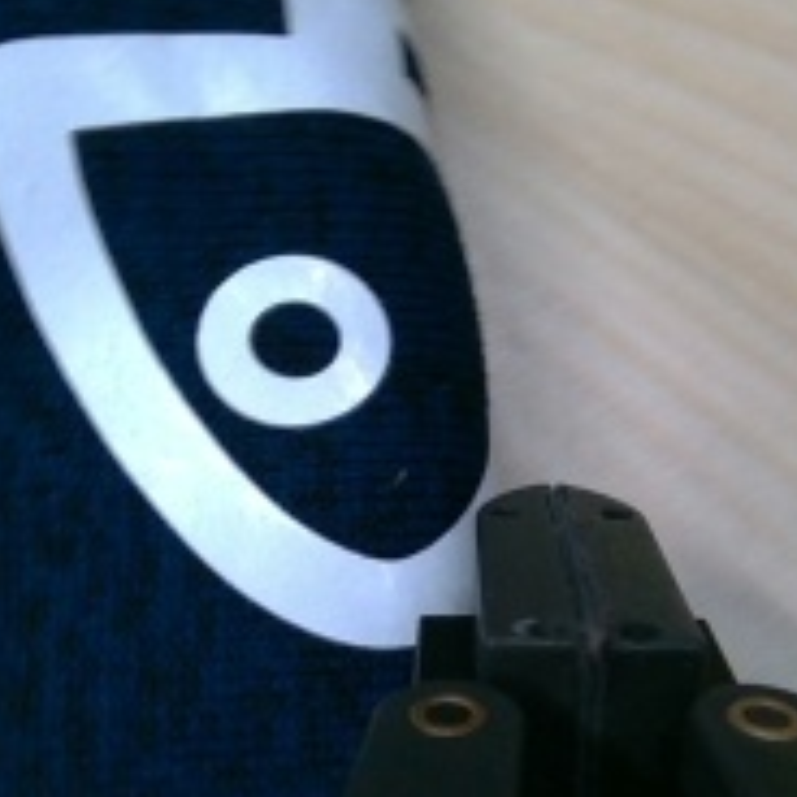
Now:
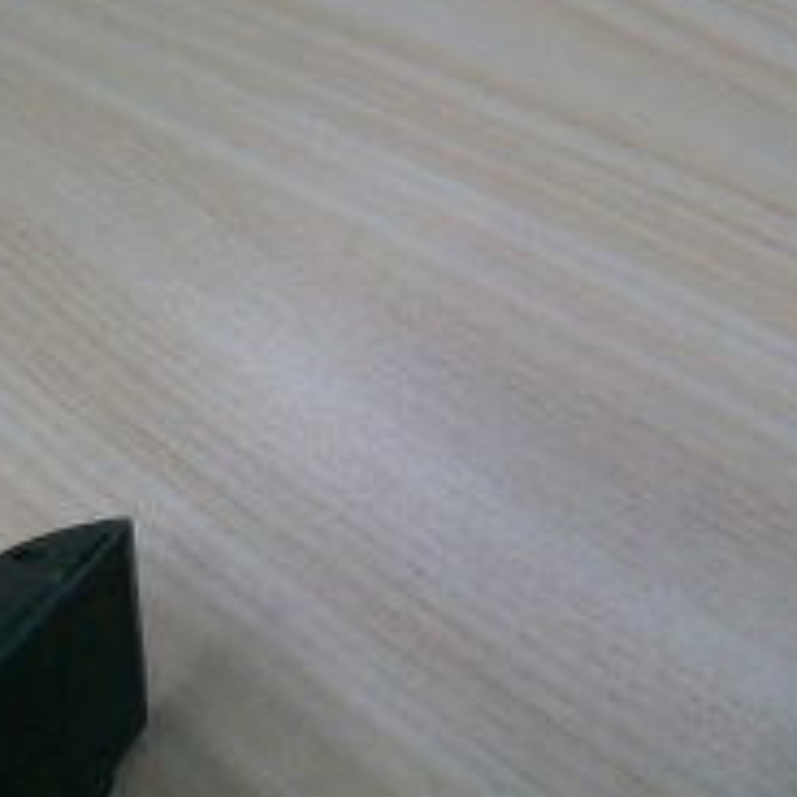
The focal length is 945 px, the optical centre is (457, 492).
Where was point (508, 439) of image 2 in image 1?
out of view
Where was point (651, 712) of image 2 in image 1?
out of view
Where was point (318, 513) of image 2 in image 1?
out of view
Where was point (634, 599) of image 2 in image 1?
out of view
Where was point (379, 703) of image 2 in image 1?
out of view
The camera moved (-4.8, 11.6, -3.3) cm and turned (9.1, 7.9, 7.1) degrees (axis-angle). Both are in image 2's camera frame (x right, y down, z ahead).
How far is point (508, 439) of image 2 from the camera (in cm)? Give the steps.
Same point in image 1: out of view, so can't triangulate
Depth ≈ 11.9 cm
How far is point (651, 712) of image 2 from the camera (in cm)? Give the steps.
Same point in image 1: out of view, so can't triangulate
Depth ≈ 10.3 cm
